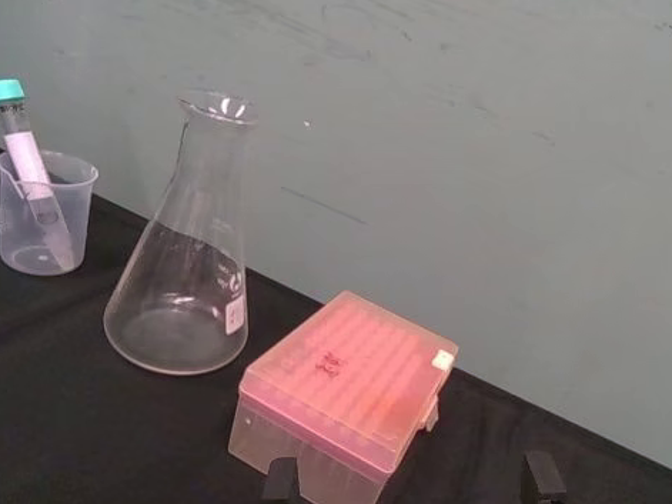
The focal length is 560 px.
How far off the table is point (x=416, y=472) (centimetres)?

0.0 cm

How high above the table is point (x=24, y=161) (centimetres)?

7.0 cm

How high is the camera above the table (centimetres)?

23.1 cm

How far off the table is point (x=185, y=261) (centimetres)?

7.0 cm

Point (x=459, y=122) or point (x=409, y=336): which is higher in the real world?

point (x=459, y=122)

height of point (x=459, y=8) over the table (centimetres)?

23.2 cm

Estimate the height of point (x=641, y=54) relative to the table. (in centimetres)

24.9 cm

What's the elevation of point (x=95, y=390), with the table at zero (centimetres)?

0.0 cm

